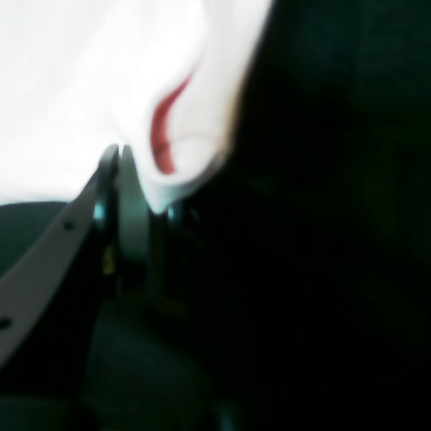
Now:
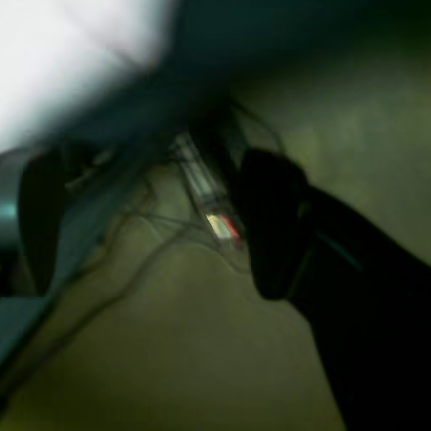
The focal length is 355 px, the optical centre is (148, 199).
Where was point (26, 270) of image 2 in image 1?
on the gripper
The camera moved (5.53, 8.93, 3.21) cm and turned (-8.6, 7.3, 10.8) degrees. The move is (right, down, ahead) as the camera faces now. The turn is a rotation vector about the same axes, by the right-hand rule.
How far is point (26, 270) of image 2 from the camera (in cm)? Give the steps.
Match in image 1: it moves with the camera, so can't triangulate
Depth ~ 8.3 cm
